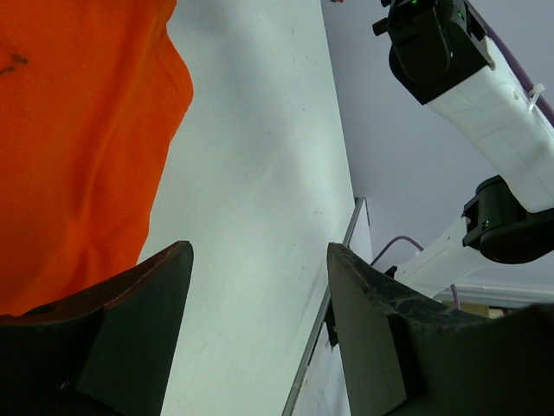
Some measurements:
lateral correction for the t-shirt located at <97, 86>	left
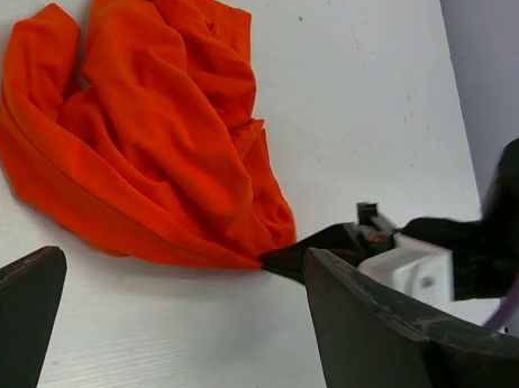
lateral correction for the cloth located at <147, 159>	left
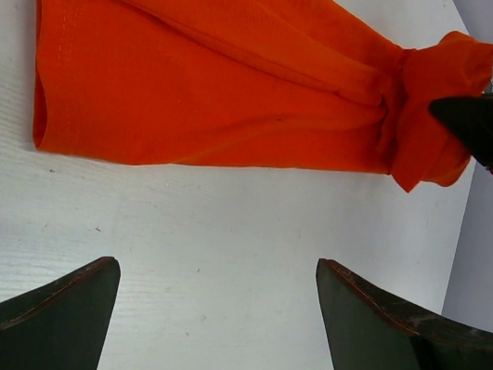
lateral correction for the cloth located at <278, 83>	right
